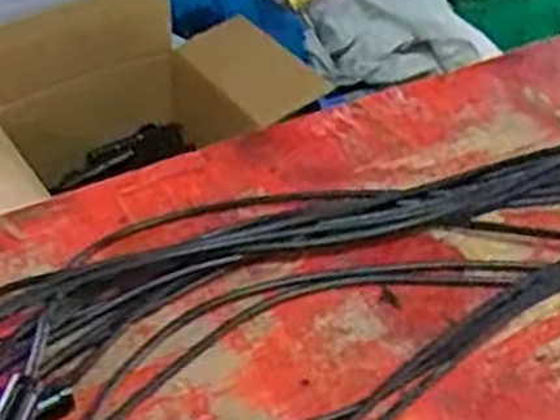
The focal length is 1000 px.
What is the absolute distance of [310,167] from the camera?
41.64 inches

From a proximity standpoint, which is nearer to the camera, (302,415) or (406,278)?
(302,415)

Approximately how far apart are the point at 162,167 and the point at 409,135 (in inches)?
11.17

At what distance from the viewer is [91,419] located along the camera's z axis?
79.7 centimetres

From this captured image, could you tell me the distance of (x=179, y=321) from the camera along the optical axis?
881mm

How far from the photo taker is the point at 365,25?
220.3 centimetres

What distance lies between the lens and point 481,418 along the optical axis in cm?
81.8

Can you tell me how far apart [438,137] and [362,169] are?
0.128 m

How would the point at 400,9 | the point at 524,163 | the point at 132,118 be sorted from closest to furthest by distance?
the point at 524,163 → the point at 132,118 → the point at 400,9

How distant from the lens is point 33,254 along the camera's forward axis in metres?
0.943

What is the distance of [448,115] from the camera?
45.20 inches

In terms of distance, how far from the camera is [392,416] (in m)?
0.814

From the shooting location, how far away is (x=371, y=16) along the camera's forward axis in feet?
7.181

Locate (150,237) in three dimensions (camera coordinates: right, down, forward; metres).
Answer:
(-0.124, 0.026, 0.953)

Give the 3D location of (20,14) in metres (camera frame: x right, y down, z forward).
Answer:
(-0.427, -0.321, 1.612)

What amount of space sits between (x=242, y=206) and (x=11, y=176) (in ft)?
2.974

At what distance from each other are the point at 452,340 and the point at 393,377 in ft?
0.224

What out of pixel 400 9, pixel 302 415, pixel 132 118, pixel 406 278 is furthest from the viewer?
pixel 400 9

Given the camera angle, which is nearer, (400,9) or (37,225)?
(37,225)

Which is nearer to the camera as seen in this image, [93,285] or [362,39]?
[93,285]

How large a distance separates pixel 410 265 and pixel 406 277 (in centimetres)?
1.7

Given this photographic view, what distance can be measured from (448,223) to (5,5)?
0.937 metres

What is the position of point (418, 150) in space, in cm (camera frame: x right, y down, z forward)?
(15.1, -6.6, 110.8)
